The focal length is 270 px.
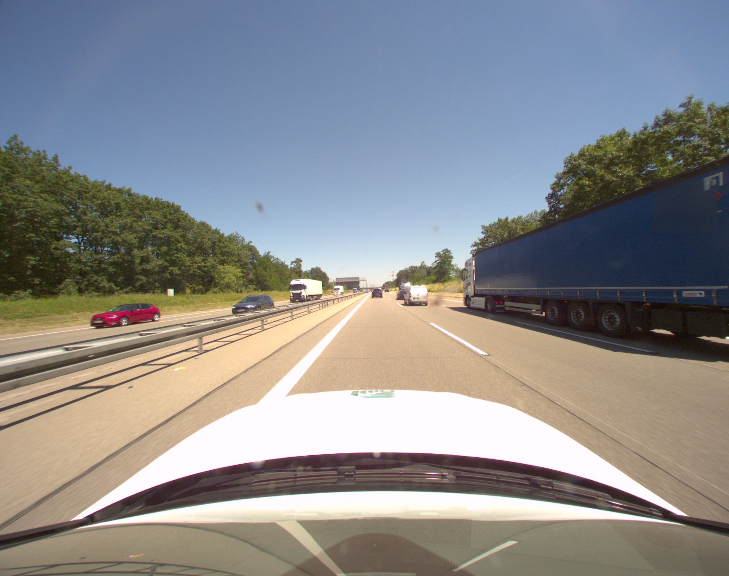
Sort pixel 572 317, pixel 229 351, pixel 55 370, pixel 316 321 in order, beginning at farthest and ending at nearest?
pixel 316 321 > pixel 572 317 > pixel 229 351 > pixel 55 370

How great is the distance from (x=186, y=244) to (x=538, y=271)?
67.0 meters

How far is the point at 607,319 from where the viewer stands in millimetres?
8230

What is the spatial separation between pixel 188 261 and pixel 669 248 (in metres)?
66.4

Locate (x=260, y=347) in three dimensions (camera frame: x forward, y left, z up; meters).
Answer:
(7.41, 2.98, -1.65)

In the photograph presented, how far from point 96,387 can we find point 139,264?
53805mm

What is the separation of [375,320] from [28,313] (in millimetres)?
26062

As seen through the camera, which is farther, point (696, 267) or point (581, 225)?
point (581, 225)

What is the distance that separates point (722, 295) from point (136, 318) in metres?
26.2

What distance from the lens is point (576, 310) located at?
31.1ft

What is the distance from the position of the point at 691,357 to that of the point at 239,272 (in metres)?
73.2

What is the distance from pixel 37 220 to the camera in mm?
29694

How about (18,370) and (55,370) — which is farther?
(55,370)

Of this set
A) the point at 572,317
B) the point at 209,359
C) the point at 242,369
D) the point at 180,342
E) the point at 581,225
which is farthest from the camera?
the point at 572,317

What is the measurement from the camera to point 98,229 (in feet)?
119

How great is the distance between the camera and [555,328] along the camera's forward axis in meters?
9.62

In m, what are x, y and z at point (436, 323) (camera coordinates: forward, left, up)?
(11.99, -2.92, -1.61)

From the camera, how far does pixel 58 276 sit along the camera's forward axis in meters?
40.2

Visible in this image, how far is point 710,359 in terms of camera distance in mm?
5486

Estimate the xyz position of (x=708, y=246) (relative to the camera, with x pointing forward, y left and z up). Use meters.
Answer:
(5.66, -7.04, 0.83)

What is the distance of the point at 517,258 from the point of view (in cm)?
1322

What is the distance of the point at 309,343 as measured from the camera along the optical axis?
25.8 feet
